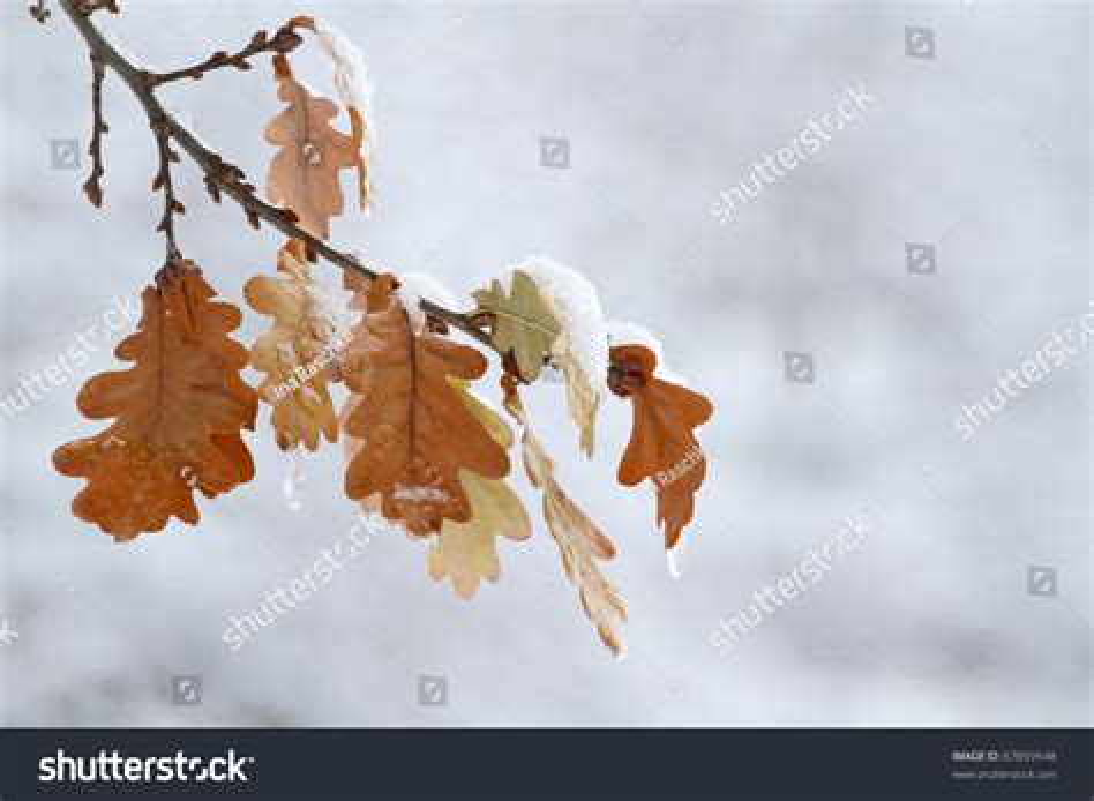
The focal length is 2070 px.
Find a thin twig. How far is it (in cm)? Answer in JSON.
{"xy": [95, 132], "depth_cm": 76.2}
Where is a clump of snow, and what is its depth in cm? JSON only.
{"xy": [573, 315], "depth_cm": 68.1}
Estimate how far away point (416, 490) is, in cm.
66.9
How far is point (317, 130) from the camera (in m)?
0.840
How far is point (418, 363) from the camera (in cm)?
67.1
